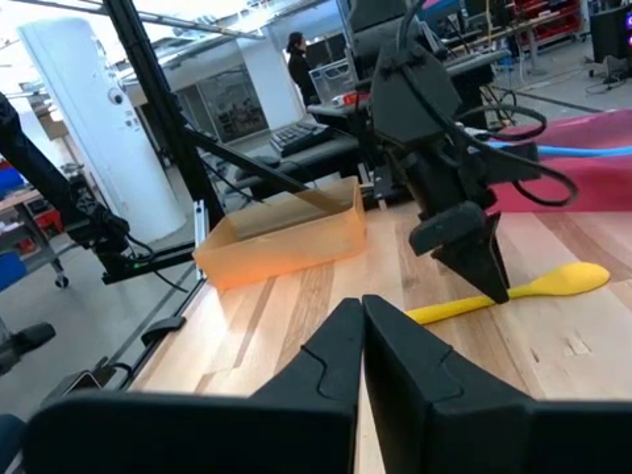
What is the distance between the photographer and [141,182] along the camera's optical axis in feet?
15.17

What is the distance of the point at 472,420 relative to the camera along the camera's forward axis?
0.152 ft

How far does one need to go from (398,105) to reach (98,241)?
76.0 cm

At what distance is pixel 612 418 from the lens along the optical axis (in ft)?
0.11

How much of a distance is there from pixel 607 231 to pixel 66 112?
4814mm

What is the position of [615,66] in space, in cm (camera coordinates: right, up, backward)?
(320.0, 182.1, -446.9)

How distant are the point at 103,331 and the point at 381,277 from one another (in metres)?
2.99

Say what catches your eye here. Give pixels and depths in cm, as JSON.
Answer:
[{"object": "orange tray", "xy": [282, 237], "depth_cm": 61.2}, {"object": "spoon", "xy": [519, 292], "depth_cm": 39.7}]

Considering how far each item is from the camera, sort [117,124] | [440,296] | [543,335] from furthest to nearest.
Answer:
[117,124] > [440,296] > [543,335]

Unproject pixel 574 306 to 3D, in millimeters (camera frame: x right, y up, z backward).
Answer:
(223, -60, -361)

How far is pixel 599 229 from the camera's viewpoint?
45.7 centimetres

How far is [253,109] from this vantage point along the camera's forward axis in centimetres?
516.0

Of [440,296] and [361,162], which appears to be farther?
[361,162]

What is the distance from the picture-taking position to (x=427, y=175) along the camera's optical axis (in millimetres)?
379

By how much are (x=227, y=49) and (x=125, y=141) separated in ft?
5.30

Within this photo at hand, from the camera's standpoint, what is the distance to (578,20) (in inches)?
201.55

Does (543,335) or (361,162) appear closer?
(543,335)

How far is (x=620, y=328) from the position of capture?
32.1 centimetres
